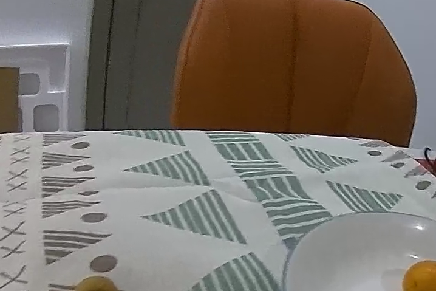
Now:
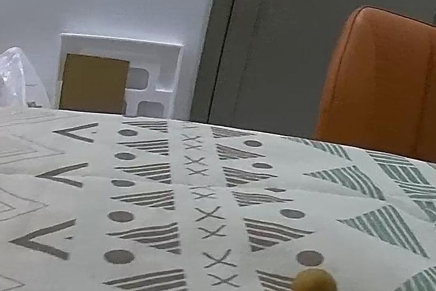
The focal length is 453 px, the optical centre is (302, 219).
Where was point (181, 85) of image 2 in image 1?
[73, 83]
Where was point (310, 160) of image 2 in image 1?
[137, 154]
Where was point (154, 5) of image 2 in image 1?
[37, 8]
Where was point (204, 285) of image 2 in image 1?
out of view
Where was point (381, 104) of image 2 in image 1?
[242, 78]
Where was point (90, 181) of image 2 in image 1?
out of view
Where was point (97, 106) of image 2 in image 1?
out of view
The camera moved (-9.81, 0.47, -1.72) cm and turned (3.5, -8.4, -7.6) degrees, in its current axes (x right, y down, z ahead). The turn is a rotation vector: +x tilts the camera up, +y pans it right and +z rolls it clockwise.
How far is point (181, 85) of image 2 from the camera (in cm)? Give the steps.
In image 1: (73, 83)
Lens distortion: too large to triangulate
Depth by eye ~ 158.6 cm
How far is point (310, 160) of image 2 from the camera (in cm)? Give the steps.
In image 1: (137, 154)
Lens distortion: too large to triangulate
Depth by eye ~ 45.5 cm
